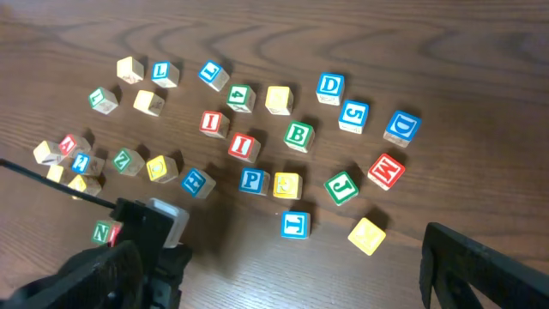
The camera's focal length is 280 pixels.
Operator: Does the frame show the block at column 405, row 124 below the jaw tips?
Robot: no
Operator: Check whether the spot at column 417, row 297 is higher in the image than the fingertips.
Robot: no
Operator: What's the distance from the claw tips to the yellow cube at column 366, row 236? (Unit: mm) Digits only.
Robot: 242
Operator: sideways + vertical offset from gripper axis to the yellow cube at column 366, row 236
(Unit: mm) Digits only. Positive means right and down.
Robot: [+103, +139]
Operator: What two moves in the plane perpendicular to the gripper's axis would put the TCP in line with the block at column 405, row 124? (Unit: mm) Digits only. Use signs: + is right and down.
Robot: [+153, +31]
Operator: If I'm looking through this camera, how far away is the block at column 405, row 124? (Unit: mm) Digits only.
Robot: 321
